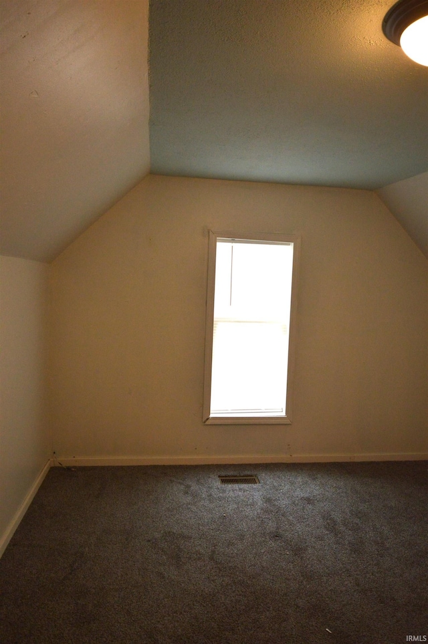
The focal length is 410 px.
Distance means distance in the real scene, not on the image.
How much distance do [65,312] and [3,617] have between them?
2.06m

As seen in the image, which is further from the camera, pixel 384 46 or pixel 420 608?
pixel 420 608

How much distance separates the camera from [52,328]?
335 centimetres

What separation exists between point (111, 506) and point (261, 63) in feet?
9.02

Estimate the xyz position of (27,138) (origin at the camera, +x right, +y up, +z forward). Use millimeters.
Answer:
(-631, 621, 1403)

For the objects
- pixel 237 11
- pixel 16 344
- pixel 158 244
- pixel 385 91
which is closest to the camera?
pixel 237 11

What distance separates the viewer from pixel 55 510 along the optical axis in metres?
2.78

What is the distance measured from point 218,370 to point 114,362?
89 centimetres

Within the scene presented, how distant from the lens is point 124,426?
3496 mm

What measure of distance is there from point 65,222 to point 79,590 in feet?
6.78

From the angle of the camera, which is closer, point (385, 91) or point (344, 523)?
point (385, 91)

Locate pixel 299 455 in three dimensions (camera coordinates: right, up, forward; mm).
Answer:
(772, -1196, 3723)

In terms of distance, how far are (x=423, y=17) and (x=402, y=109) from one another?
0.75 m

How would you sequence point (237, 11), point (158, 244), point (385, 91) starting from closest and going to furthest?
1. point (237, 11)
2. point (385, 91)
3. point (158, 244)

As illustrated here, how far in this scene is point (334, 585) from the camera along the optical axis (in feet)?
7.17

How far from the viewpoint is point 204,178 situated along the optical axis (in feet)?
11.2

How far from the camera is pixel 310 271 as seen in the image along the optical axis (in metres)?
3.60

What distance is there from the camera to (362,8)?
4.19 feet

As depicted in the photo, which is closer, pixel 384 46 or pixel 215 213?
pixel 384 46

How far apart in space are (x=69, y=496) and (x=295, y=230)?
274 centimetres

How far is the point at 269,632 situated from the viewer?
1875mm

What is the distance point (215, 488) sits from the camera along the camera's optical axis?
3.19 metres

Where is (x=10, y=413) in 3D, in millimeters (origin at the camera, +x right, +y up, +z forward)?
(-1213, -546, 2467)
